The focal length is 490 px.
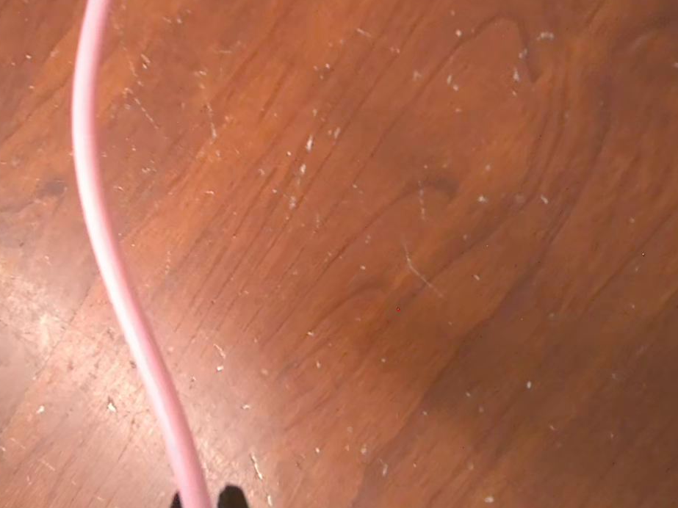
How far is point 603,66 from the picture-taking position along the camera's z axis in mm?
173

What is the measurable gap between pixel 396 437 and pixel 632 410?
6.9 centimetres

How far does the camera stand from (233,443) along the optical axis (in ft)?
0.56

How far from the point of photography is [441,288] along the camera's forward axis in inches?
6.82

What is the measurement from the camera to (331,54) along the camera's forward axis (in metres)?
0.17

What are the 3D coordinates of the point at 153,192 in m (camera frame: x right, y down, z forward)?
(-0.065, -0.020, 0.164)

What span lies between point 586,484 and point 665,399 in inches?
1.30

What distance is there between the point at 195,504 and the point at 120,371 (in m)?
0.11

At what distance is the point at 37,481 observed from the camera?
0.546ft

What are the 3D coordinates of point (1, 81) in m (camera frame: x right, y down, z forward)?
(-0.125, -0.061, 0.158)

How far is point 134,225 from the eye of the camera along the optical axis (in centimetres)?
16.4

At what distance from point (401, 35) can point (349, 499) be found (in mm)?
144

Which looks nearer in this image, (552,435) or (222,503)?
(222,503)

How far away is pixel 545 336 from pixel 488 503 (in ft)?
0.17

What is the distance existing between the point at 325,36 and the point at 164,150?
0.07m

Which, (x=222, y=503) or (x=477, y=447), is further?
(x=477, y=447)

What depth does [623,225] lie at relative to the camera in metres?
0.18

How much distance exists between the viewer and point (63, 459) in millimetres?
167

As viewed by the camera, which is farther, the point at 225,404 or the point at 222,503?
the point at 225,404

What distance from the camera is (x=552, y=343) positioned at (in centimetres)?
17.6

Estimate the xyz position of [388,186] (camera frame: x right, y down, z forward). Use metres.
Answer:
(0.014, -0.021, 0.170)
